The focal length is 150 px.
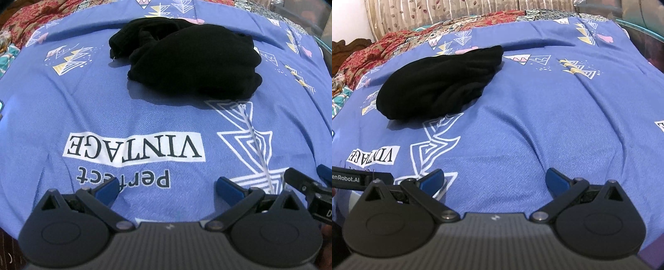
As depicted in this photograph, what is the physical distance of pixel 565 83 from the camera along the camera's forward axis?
0.764 feet

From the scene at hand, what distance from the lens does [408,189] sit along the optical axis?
0.234ft

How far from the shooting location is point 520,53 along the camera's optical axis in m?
0.428

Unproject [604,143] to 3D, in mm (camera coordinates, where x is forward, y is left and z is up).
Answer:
(128, -118, -11)

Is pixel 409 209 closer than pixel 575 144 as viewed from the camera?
Yes

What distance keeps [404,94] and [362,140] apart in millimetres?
149

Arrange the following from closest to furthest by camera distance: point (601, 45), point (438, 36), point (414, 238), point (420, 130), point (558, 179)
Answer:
1. point (414, 238)
2. point (558, 179)
3. point (420, 130)
4. point (601, 45)
5. point (438, 36)

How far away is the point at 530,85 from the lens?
0.794 ft

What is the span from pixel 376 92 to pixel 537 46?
0.614 m

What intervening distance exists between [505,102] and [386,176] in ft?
0.563

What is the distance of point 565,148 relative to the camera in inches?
5.28

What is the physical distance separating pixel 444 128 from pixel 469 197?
108 millimetres

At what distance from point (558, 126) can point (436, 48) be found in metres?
0.601

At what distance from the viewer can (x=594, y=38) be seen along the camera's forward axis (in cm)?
41.9

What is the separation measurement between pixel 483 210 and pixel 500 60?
31.3 centimetres

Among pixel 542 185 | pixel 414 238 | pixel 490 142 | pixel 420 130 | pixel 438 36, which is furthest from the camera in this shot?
pixel 438 36

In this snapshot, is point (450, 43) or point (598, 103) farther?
point (450, 43)

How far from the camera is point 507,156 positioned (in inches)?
5.64

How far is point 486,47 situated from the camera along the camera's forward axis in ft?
1.553

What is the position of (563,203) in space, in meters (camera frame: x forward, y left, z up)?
(0.061, -0.034, -0.033)

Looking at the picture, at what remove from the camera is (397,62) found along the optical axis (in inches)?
22.95

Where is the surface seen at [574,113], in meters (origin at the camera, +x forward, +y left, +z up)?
(0.171, -0.103, 0.024)

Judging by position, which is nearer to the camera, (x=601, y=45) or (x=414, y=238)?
(x=414, y=238)
